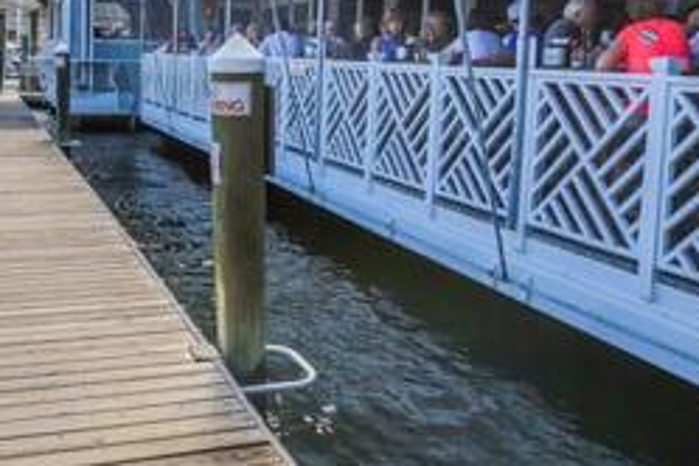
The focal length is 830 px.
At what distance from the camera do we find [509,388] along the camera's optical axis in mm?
5129

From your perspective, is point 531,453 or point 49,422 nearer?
point 49,422

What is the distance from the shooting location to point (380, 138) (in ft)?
21.2

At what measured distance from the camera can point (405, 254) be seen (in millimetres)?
7761

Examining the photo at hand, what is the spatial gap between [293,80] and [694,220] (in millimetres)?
4414

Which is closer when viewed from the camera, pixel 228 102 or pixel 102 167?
pixel 228 102

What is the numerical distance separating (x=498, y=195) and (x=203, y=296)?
2766 millimetres

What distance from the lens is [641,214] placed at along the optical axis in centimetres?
421

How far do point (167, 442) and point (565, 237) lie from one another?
8.19 feet

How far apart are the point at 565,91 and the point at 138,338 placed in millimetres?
2658

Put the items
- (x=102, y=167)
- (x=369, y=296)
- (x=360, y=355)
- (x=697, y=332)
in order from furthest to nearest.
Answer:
(x=102, y=167) > (x=369, y=296) > (x=360, y=355) > (x=697, y=332)

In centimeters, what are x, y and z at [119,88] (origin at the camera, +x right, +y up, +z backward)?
(-497, 312, -1719)

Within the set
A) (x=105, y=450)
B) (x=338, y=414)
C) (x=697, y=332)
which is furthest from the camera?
(x=338, y=414)

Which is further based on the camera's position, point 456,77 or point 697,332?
point 456,77

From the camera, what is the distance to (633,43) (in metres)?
4.60

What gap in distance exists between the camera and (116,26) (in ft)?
73.4

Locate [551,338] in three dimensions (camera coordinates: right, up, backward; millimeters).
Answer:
(1293, -665, -5816)

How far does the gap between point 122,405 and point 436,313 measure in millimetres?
3221

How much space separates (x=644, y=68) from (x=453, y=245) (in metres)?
1.63

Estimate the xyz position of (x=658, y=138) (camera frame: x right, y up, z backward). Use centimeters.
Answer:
(140, 45, -405)

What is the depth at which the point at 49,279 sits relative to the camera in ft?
17.8

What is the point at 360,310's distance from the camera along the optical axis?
6412 millimetres

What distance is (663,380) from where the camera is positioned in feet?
16.7
